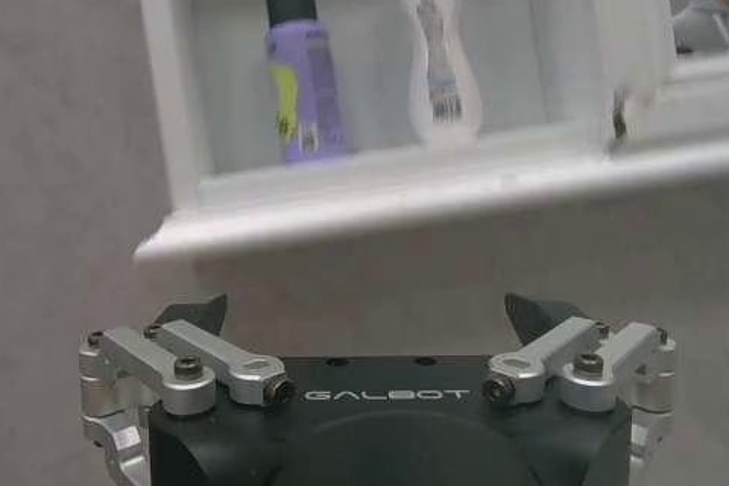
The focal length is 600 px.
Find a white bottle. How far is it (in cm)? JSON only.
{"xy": [444, 91], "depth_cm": 39.7}
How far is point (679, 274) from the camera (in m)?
0.489
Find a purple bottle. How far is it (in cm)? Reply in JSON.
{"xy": [301, 67], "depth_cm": 39.2}
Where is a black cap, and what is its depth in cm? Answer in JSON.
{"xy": [292, 0], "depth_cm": 39.8}
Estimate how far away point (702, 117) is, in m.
0.369
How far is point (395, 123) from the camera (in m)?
0.472
